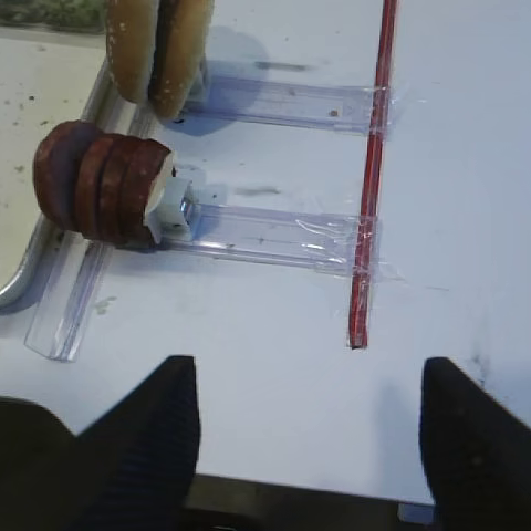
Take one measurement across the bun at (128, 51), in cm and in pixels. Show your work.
True span: about 2.9 cm
Edge pixels: (106, 51), (154, 51)
Span in the image = 154 - 106 = 48 px
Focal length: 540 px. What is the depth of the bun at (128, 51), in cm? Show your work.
Depth = focal length * true span / span in the image = 540 * 2.9 / 48 = 32.6 cm
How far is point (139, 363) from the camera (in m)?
0.310
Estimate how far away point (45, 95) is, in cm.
39.6
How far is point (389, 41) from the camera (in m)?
0.421
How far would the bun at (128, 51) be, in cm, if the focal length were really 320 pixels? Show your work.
Depth = focal length * true span / span in the image = 320 * 2.9 / 48 = 19.3 cm
